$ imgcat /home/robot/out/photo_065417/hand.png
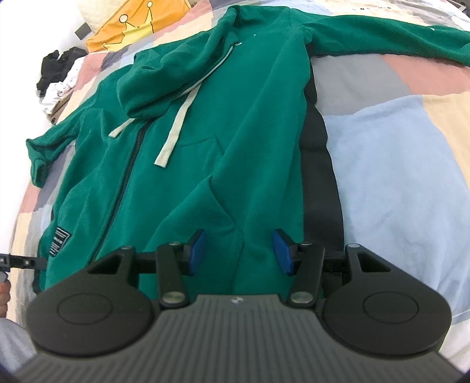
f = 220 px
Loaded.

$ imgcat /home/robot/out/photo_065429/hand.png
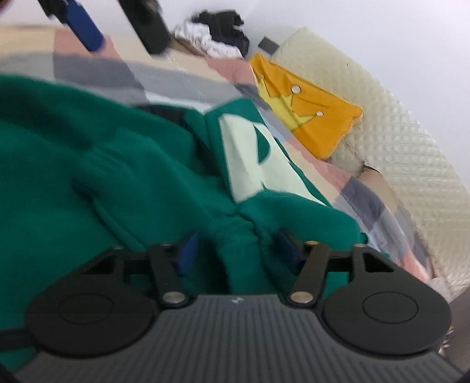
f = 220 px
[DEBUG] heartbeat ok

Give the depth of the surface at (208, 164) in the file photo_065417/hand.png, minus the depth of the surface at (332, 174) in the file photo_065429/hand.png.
-48.7 cm
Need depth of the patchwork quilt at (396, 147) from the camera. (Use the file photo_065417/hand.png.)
17.7 cm
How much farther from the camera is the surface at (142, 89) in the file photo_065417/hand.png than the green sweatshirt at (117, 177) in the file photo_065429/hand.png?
10.3 cm
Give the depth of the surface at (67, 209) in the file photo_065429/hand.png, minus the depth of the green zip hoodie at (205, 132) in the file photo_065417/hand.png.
-11.9 cm
